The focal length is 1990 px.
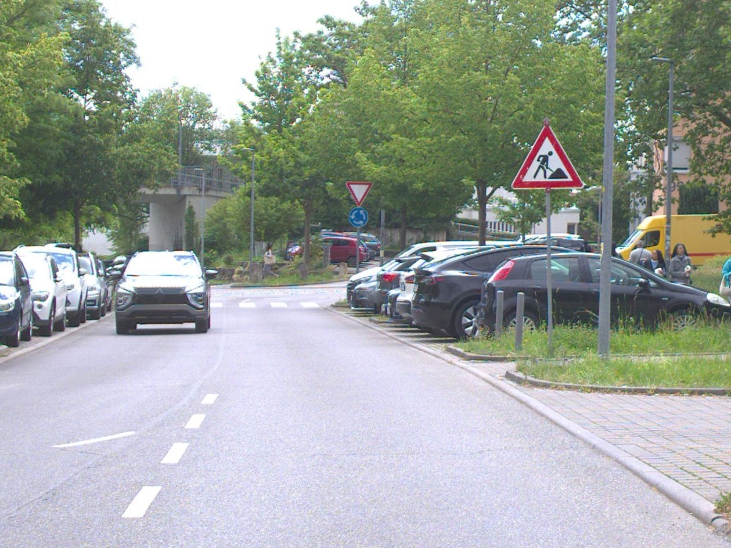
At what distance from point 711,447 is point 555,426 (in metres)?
2.51

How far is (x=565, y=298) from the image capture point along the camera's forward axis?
30392 mm

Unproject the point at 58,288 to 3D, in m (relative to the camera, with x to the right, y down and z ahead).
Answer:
(-5.67, 0.27, 37.00)

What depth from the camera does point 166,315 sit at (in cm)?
3936

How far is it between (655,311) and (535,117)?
12.6 m

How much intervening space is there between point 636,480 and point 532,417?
5206 mm

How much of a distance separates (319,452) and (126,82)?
4582cm

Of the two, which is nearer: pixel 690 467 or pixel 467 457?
pixel 690 467

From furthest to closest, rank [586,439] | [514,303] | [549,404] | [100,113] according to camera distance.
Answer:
[100,113] → [514,303] → [549,404] → [586,439]

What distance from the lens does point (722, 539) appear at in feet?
33.4

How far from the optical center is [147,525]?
10.7 metres

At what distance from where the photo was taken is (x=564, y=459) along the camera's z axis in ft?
46.1

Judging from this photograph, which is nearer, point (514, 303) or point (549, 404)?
point (549, 404)

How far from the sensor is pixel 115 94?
193ft

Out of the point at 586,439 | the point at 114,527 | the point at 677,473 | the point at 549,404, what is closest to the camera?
the point at 114,527

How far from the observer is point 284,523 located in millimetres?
10736

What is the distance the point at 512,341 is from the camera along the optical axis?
2913cm

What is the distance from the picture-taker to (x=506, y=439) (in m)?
15.6

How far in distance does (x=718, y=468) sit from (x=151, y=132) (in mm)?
47113

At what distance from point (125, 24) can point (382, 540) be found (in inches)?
1978

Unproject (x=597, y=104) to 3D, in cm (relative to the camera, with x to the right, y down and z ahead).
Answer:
(503, -366, 4304)

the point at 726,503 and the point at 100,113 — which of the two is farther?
the point at 100,113

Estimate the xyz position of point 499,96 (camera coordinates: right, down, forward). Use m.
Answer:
(2.87, -3.78, 42.49)
